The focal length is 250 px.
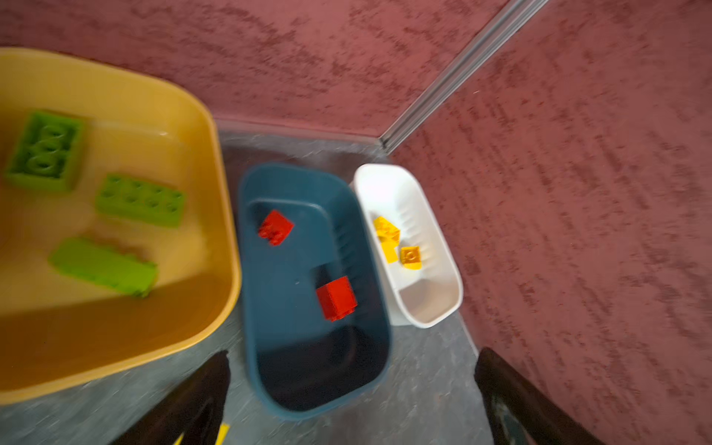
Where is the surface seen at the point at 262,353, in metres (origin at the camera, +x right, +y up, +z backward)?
(-0.096, -0.132, -0.265)

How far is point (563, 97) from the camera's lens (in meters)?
0.400

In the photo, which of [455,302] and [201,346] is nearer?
[201,346]

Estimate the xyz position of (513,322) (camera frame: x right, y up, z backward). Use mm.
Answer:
(316, -189, -496)

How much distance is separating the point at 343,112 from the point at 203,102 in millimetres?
237

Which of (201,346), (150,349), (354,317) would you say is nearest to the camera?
(150,349)

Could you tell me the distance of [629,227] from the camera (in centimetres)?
36.6

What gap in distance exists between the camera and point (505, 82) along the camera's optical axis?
454mm

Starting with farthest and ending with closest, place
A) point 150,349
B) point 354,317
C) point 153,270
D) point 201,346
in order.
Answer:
1. point 354,317
2. point 201,346
3. point 153,270
4. point 150,349

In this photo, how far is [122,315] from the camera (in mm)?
213

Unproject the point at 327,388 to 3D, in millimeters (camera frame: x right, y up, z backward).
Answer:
(-28, -166, -266)

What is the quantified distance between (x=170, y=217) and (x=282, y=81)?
0.228 meters

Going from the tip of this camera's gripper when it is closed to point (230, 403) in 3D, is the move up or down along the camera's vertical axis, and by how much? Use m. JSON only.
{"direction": "down", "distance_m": 0.110}

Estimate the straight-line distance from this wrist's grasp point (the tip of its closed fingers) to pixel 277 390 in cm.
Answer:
21.4

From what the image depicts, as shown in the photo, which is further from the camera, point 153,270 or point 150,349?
point 153,270

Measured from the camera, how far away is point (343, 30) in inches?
12.95

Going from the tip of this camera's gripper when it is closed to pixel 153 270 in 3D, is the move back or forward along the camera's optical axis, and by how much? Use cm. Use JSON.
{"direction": "forward", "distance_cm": 11.9}

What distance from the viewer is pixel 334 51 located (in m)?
0.351

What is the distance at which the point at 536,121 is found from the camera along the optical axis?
42.8cm

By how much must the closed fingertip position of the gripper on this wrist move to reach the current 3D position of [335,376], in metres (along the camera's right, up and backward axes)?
(-0.020, -0.118, -0.198)

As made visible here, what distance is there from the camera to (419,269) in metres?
0.460

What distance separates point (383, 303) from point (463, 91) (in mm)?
437

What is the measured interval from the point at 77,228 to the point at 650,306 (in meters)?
0.695

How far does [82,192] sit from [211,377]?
0.864ft

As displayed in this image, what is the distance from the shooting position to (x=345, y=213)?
36.9 cm

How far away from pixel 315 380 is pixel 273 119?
0.369 metres

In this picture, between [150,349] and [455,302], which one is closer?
[150,349]
